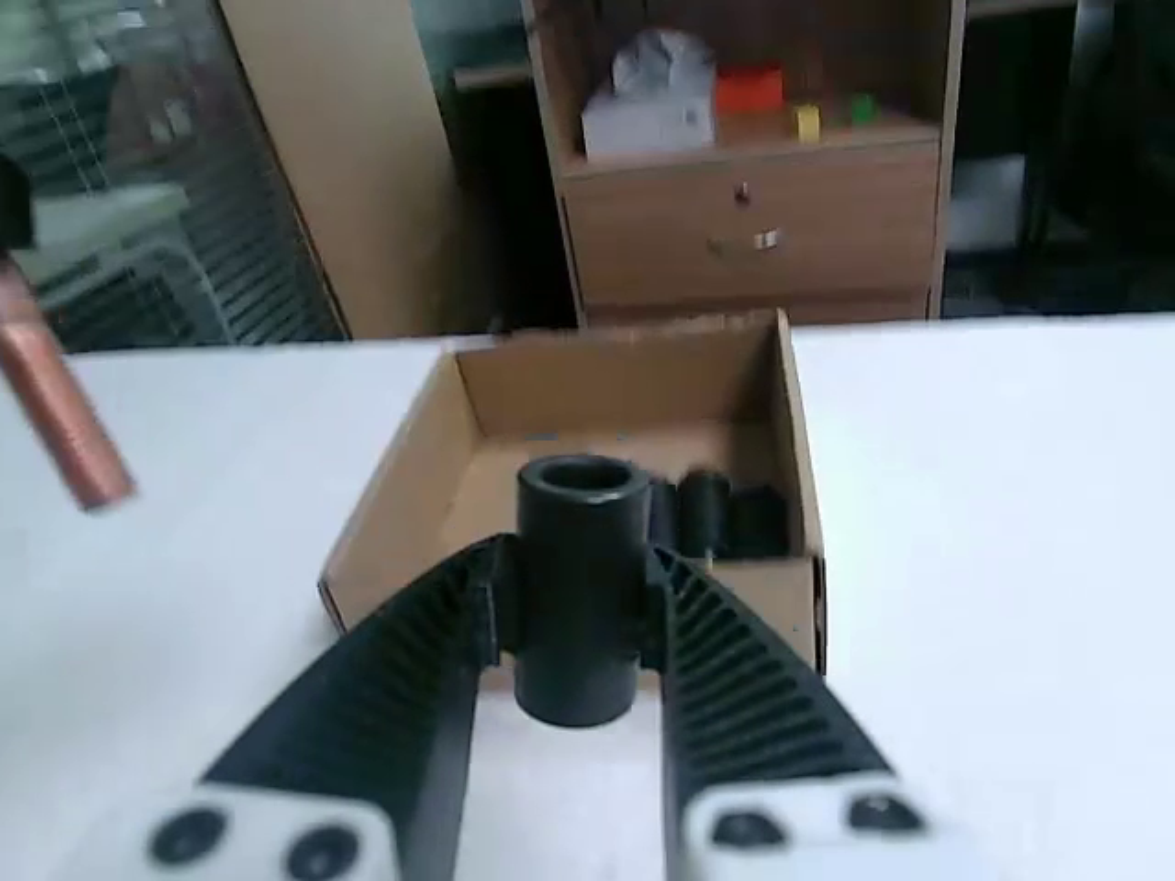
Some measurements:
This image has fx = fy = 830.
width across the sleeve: 0.7 inches
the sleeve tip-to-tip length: 1.7 inches
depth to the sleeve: 4.9 inches
